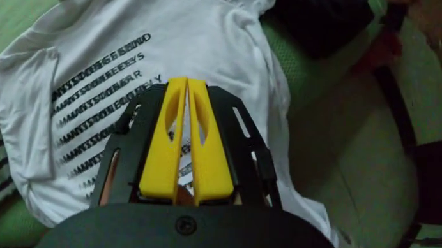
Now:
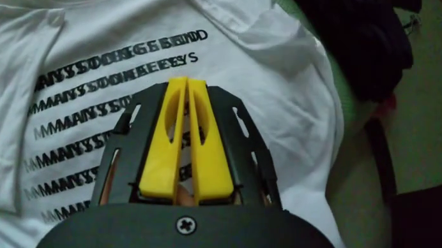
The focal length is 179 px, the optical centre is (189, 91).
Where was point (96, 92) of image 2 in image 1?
[85, 94]
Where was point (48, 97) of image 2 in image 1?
[60, 103]
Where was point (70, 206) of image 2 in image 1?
[82, 164]
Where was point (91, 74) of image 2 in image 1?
[81, 83]
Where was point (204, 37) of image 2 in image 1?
[148, 39]
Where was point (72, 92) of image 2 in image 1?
[72, 97]
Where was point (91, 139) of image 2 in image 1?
[86, 122]
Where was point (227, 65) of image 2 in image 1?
[165, 56]
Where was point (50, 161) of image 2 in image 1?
[68, 139]
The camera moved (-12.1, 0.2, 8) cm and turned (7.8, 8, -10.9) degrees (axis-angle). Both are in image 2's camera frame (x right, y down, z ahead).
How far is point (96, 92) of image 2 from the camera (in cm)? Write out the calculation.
Same point in image 1: (85, 94)
Lens distortion: too large to triangulate
Estimated depth ≈ 17.2 cm
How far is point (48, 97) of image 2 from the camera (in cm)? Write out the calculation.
Same point in image 1: (60, 103)
Lens distortion: too large to triangulate
Estimated depth ≈ 15.9 cm
